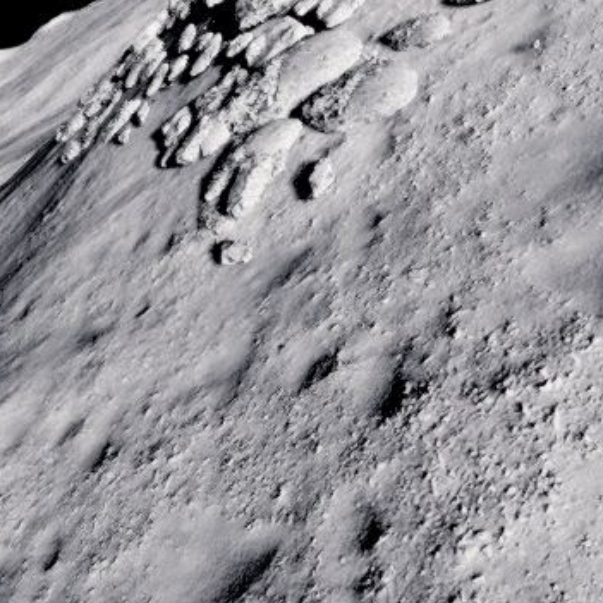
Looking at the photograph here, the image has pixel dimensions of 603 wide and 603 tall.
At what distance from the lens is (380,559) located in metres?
4.44

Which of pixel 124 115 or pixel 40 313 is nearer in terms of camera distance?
pixel 40 313

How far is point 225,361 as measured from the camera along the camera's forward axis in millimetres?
7102

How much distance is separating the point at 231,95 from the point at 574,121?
6382mm

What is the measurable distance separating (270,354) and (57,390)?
423 cm

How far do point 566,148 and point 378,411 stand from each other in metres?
3.65

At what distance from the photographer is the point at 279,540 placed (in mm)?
5004

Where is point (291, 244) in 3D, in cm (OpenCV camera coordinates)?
(-18, -78, 812)

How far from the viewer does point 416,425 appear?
16.8 ft

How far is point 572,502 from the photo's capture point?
4090 millimetres

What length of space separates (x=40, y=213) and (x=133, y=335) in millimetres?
8834

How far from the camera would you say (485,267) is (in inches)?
235

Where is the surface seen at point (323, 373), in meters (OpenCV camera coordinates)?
(0.23, 0.83, 6.13)

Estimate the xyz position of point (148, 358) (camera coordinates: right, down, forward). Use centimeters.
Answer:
(-232, 88, 806)

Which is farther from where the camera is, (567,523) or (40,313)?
(40,313)

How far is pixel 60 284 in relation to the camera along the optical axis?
11418 millimetres

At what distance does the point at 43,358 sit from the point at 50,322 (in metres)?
1.18

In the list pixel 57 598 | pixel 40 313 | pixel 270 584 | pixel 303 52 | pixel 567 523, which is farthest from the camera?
pixel 40 313

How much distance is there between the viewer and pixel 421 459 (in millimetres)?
4859

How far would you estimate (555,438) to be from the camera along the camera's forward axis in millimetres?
4442

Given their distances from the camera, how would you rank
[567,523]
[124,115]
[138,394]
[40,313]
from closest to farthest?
[567,523]
[138,394]
[40,313]
[124,115]

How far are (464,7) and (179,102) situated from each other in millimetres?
6984

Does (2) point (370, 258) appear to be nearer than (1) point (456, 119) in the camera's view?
Yes
